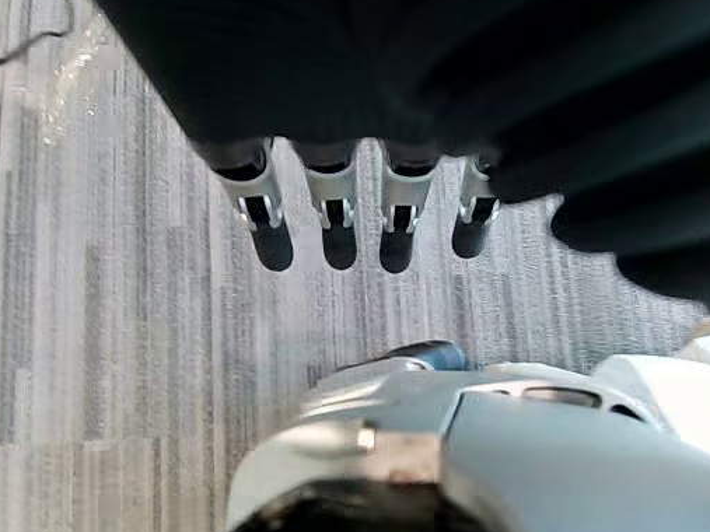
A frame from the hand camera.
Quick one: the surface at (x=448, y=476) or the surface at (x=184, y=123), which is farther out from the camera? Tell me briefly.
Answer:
Looks like the surface at (x=448, y=476).
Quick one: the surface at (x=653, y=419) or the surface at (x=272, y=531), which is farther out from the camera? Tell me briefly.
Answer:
Looks like the surface at (x=653, y=419).
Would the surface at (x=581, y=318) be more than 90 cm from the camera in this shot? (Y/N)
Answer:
N
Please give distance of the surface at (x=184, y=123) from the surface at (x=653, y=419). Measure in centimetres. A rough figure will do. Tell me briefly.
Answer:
29 cm or so.
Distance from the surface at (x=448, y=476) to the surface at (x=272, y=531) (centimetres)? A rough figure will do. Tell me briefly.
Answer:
I get 5 cm.
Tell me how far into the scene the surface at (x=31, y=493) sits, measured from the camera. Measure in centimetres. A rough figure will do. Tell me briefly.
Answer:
That's 57 cm.
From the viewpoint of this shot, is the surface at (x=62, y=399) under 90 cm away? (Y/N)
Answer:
Y
